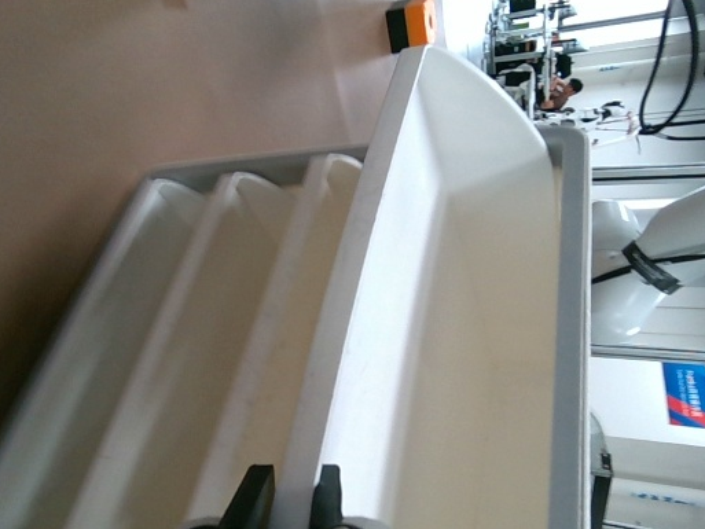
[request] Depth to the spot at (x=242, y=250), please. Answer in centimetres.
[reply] 31.6cm
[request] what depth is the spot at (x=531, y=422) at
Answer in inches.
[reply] 11.0in
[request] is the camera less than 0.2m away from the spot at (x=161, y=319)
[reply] no
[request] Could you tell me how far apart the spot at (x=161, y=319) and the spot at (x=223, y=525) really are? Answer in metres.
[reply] 0.184m
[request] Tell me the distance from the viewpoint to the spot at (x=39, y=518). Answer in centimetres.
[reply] 26.1cm
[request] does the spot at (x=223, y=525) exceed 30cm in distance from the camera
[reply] no
